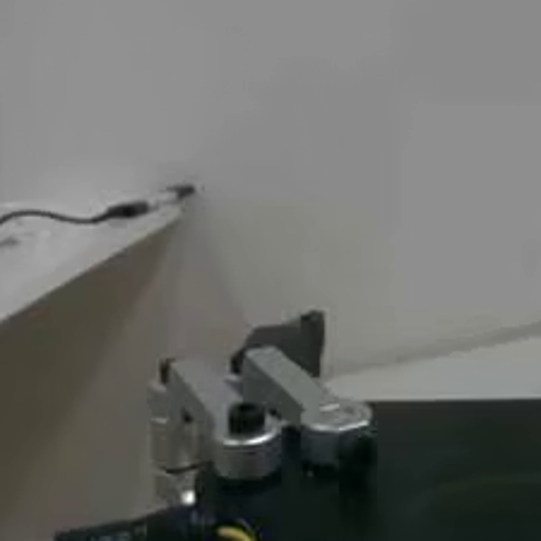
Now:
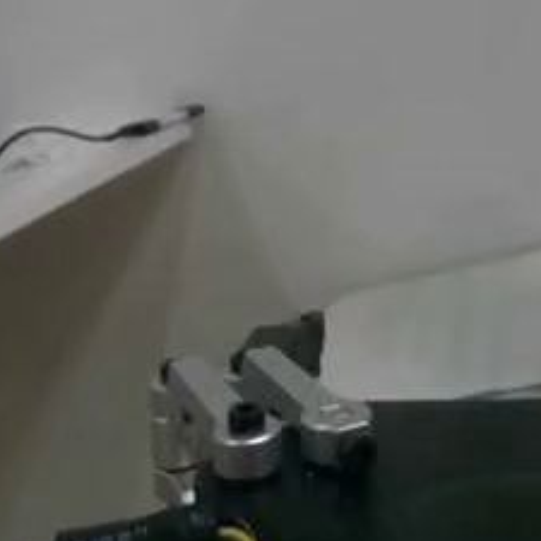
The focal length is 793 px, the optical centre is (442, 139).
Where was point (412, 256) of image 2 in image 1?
[401, 340]
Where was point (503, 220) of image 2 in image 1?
[494, 305]
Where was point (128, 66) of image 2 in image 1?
[120, 145]
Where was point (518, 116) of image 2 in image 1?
[508, 201]
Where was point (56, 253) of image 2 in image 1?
[41, 332]
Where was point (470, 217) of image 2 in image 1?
[460, 302]
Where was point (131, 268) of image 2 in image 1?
[116, 348]
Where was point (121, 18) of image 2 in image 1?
[114, 98]
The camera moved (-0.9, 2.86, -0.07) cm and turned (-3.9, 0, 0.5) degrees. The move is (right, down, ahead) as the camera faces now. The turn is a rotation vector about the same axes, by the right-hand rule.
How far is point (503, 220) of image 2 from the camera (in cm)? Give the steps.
In image 1: (494, 305)
Lens distortion: small
Without the rotation = (494, 305) rotated by (3.9, 0, -0.5) degrees = (495, 249)
Shift in y = 249 - 220 = 29 px
Pixels from centre = 249 - 139 = 110 px
Depth = (focal length * move down - pixels from centre * move ahead) / shift = (793 * 2.86 - 110 * (-0.07)) / 29 = (2267.98 - (-7.7)) / 29 = 2275.68 / 29 = 78.5 cm
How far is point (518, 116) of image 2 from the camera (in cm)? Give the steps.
In image 1: (508, 201)
Lens distortion: small
Without the rotation = (508, 201) rotated by (3.9, 0, -0.5) degrees = (508, 146)
Shift in y = 146 - 116 = 30 px
Pixels from centre = 146 - 139 = 7 px
Depth = (focal length * move down - pixels from centre * move ahead) / shift = (793 * 2.86 - 7 * (-0.07)) / 30 = (2267.98 - (-0.49)) / 30 = 2268.47 / 30 = 75.6 cm
